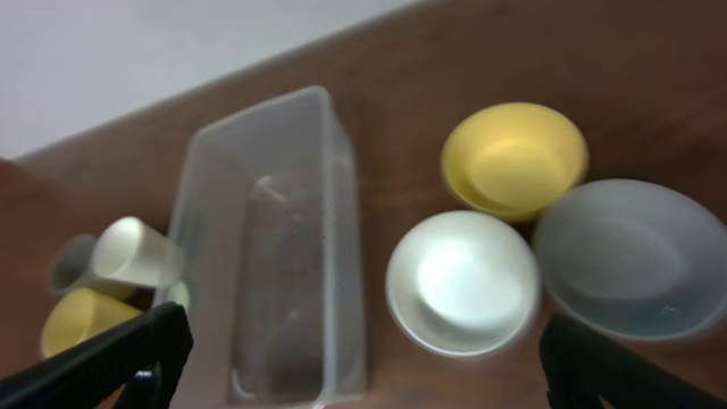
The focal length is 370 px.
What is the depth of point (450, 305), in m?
0.333
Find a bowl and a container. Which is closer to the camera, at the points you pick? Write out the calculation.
Bowl: at (462, 284), depth: about 33.7 cm
Container: at (629, 242), depth: about 29.8 cm
Compare the depths: 29.8 < 33.7
Closer: container
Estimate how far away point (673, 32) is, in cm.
36.2
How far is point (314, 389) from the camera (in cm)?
35.1
